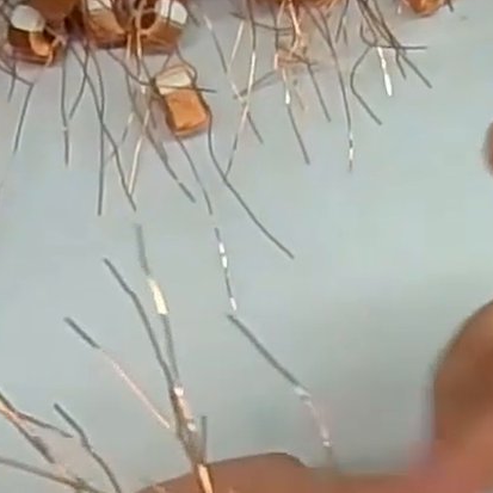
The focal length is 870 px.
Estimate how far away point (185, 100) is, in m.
0.326
